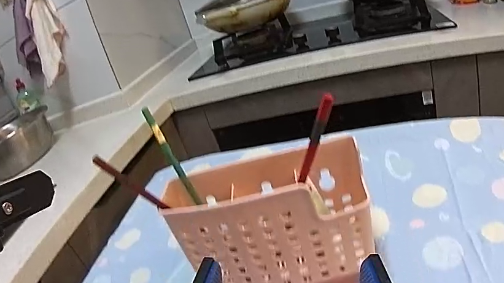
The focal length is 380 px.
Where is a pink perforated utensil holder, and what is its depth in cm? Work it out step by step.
Location: (282, 253)
Opposite edges: (185, 254), (369, 207)
Span in the image = √((369 − 185)² + (254 − 207)²) = 190 px
True span ≈ 17.9 cm
Depth = focal length × true span ÷ span in the image = 380 × 17.9 ÷ 190 = 35.8 cm
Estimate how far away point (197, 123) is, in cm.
101.5
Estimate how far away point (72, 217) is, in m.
0.590
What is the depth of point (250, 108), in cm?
97.6
